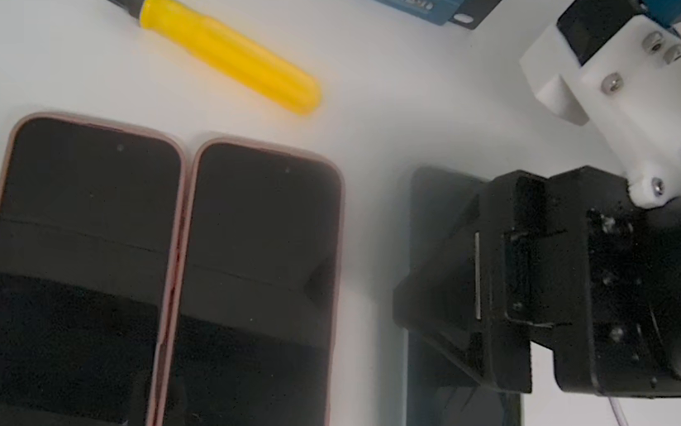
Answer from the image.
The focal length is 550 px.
<question>Give the 3D distance separating point <221, 155> and point <16, 14>. Give it in centimeters.</question>
<answer>They're about 11.3cm apart.</answer>
<question>what is distance between point <197, 423> and point <472, 351>
Give it in centimeters.</question>
<answer>Close to 11.7cm.</answer>
<question>what depth is point <607, 84> at
Give it in centimeters.</question>
<answer>Its depth is about 21.9cm.</answer>
<question>is point <197, 423> closer than 33cm to the camera</question>
<answer>Yes.</answer>
<question>Not the pixel distance, the real one: how far is point <538, 316> from point <607, 84> in centimeters?</question>
<answer>roughly 9.3cm</answer>
<question>Next: point <255, 336> or point <538, 316>, which is closer to the camera?</question>
<answer>Going with point <538, 316>.</answer>
<question>Guess how far point <221, 155> is from the lens. Give it in centimeters.</question>
<answer>26.0cm, roughly.</answer>
<question>Could you check which is nearer to the camera, point <472, 351> or point <16, 14>?</question>
<answer>Point <472, 351> is nearer.</answer>
